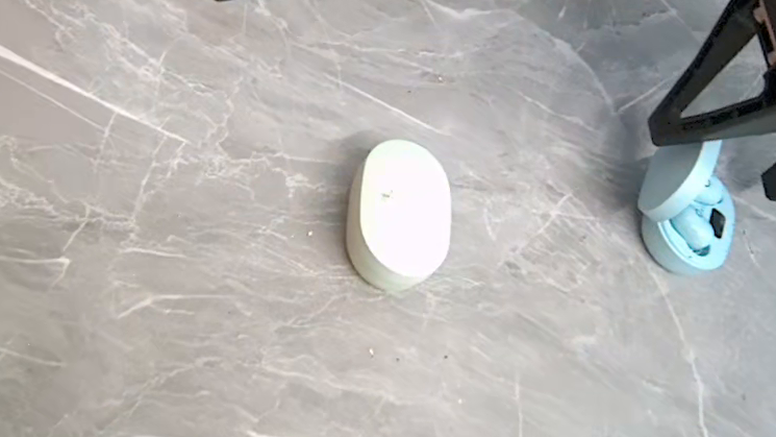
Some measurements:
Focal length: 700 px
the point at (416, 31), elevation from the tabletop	0 millimetres.
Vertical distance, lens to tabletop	261 millimetres.
